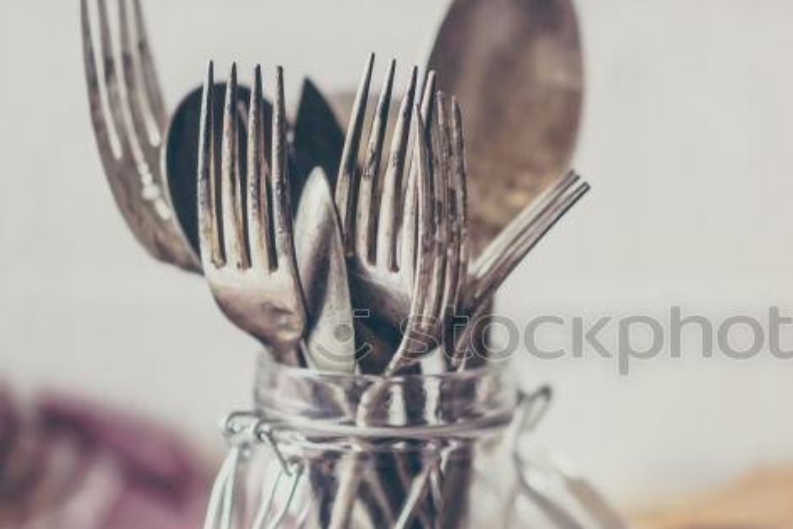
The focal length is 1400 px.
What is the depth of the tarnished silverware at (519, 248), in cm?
42.7
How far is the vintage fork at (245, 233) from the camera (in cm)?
41.1
